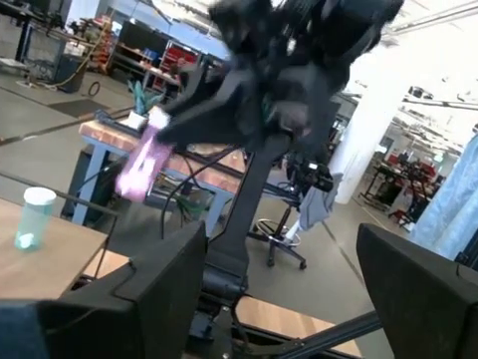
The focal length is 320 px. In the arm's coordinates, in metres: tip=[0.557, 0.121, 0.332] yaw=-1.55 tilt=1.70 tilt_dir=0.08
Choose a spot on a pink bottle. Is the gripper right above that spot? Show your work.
Pink bottle: at (139, 165)
Spot straight below the gripper: below the image
Offset right in the image: about -0.094 m
Offset up in the image: about 0.133 m
Image right, in the arm's axes = (cos(yaw), sin(yaw)) = (cos(-1.55), sin(-1.55)) = (0.021, -1.000)
Image up, in the arm's axes = (-sin(yaw), cos(yaw)) = (1.000, 0.021)
Move = offset right * image right + offset up * image up = -0.094 * (0.021, -1.000) + 0.133 * (1.000, 0.021) = (0.131, 0.097) m
New position = tip + move = (0.557, 0.121) + (0.131, 0.097) = (0.688, 0.218) m
Length of the move = sqrt(0.131^2 + 0.097^2) = 0.163 m
Lined up (within 0.02 m)? 0.163 >= 0.02, so no
